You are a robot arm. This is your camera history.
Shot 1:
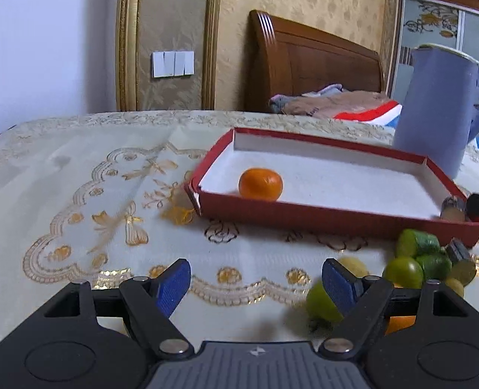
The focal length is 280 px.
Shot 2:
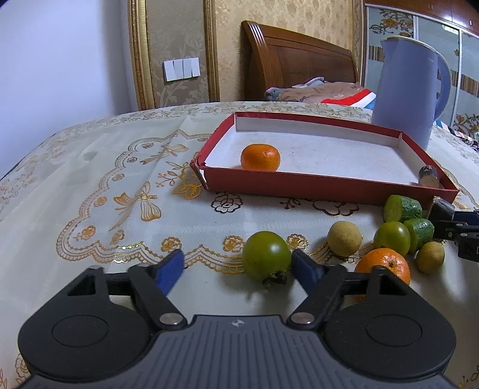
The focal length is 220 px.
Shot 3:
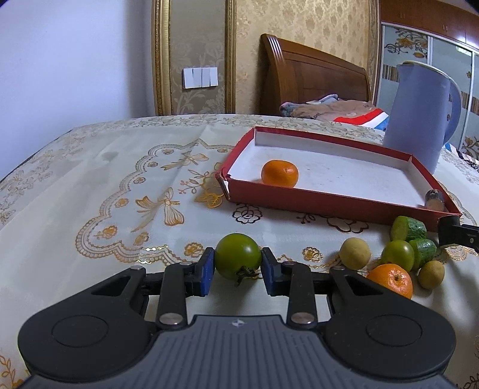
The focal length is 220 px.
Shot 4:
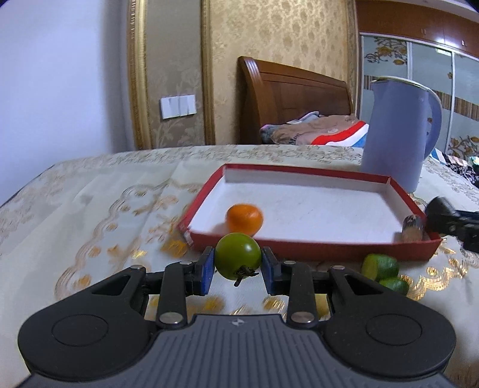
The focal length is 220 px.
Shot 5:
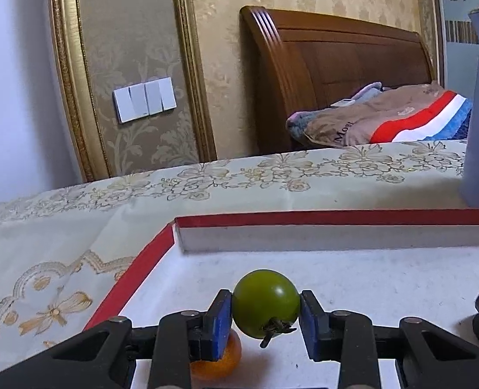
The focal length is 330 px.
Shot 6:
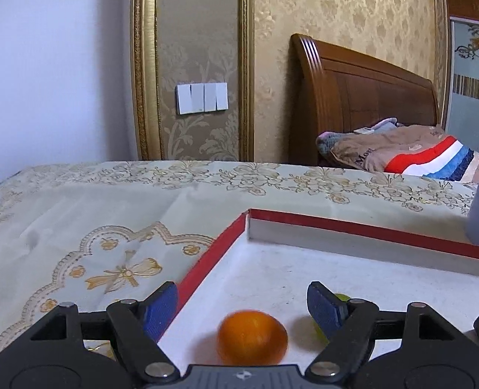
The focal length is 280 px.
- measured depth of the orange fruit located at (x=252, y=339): 144 mm
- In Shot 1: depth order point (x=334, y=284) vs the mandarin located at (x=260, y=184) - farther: The mandarin located at (x=260, y=184)
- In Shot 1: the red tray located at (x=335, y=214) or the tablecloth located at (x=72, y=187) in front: The red tray
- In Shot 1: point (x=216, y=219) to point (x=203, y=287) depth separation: 72 mm
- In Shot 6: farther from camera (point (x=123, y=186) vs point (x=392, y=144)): Point (x=392, y=144)
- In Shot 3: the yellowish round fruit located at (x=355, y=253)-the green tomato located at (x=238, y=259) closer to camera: The green tomato
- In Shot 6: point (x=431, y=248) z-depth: 231 mm
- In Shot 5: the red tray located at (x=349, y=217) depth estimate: 248 mm
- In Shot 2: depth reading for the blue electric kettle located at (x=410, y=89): 298 mm
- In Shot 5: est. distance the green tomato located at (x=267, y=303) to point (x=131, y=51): 830 mm
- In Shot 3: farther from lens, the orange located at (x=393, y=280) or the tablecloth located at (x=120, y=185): The tablecloth
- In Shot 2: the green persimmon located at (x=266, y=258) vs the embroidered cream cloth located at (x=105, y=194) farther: The embroidered cream cloth
